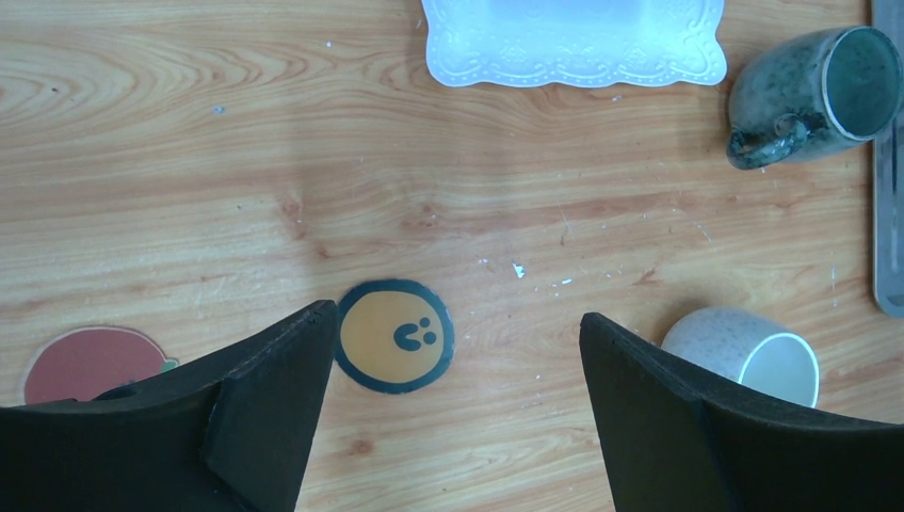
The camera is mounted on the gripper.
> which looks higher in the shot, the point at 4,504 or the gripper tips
the gripper tips
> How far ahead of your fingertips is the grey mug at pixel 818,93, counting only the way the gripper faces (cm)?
approx. 21.4 cm
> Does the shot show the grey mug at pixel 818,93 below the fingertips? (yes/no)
no
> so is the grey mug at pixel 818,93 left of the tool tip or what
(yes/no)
no
